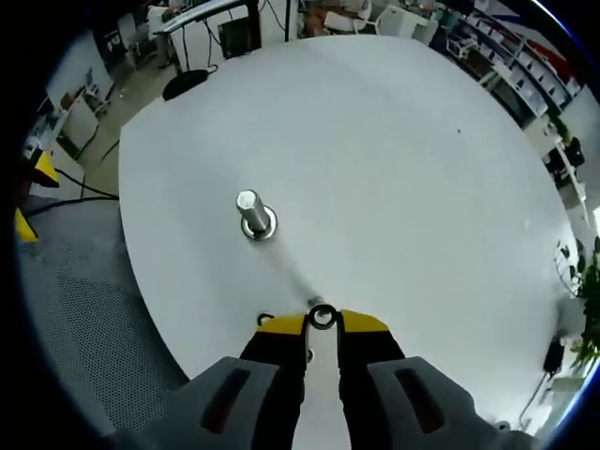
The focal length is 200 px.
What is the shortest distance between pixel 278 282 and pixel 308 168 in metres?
0.136

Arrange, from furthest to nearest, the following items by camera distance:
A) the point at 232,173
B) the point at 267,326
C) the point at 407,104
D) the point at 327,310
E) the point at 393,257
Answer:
the point at 407,104
the point at 232,173
the point at 393,257
the point at 327,310
the point at 267,326

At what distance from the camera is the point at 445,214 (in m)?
0.226

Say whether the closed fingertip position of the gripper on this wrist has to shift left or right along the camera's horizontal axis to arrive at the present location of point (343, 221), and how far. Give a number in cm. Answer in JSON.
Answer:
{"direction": "right", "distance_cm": 2.3}

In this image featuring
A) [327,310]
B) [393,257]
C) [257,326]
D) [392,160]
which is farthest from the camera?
[392,160]

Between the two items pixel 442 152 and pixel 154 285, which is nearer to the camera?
pixel 154 285

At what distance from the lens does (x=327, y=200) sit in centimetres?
22.0

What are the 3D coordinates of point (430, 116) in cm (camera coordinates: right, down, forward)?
(23.2, -21.2, 29.5)

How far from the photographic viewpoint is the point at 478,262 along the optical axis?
0.207 meters

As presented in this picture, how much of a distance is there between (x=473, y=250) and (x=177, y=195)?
0.411 meters

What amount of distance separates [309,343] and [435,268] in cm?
16.6

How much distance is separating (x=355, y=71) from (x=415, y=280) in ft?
1.360

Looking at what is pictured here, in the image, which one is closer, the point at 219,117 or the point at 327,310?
the point at 327,310

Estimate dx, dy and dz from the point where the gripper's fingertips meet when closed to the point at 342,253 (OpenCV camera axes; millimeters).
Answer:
(20, -26, 74)

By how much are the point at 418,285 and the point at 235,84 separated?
0.442 meters

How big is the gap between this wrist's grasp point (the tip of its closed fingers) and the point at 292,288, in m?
0.068

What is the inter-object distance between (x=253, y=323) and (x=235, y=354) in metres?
0.042

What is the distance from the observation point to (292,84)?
11.51 inches

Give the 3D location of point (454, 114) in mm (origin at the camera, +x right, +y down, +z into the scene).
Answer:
(325, -252, 314)

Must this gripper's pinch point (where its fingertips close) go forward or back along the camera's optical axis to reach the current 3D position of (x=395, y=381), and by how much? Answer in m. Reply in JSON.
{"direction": "back", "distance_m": 0.084}

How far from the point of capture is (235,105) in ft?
0.881

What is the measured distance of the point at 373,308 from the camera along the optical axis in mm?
185

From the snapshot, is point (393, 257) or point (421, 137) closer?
point (393, 257)

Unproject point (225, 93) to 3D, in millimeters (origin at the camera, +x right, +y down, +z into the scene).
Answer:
(-160, -244, 282)

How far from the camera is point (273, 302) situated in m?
0.182

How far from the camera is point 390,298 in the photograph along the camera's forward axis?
189 mm

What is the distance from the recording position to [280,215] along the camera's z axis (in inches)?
8.30
